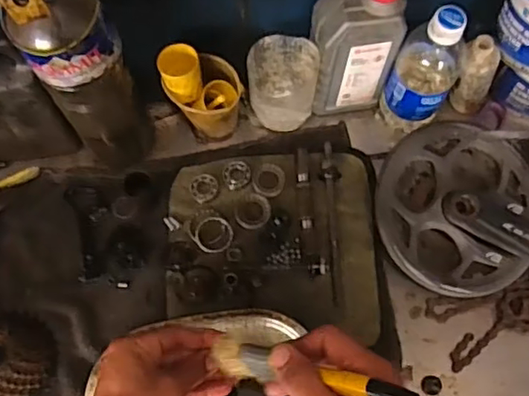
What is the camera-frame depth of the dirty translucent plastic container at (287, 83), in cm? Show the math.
Opposite edges: (281, 34), (281, 132)
True size across the line of sight ≈ 10.4 cm
Size in the image = 132 - 34 = 98 px
Focal length ≈ 580 px
Distance = focal length * true size / size in the image = 580 * 10.4 / 98 = 61.6 cm
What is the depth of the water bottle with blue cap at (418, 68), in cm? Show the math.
Opposite edges: (458, 6), (396, 128)
True size across the line of sight ≈ 14.0 cm
Size in the image = sqrt((458 - 396)^2 + (128 - 6)^2) = 137 px
Distance = focal length * true size / size in the image = 580 * 14.0 / 137 = 59.3 cm
